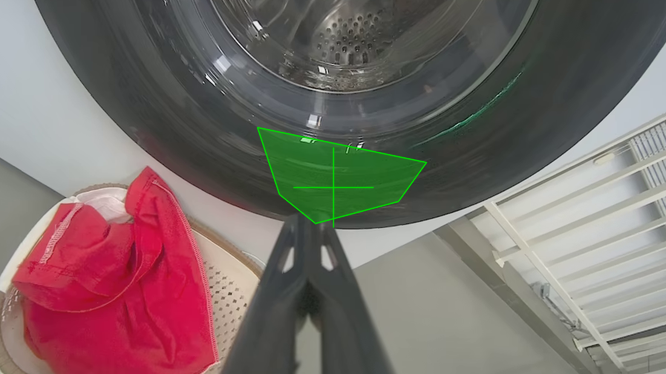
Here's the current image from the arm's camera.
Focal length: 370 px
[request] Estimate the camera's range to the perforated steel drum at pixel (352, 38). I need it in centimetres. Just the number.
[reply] 36.2
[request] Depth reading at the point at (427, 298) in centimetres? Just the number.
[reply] 119.0
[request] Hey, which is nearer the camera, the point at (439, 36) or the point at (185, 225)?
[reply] point at (439, 36)
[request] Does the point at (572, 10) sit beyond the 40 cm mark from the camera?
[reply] No.
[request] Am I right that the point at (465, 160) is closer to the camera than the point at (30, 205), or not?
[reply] Yes.
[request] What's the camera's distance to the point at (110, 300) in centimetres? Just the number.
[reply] 37.2
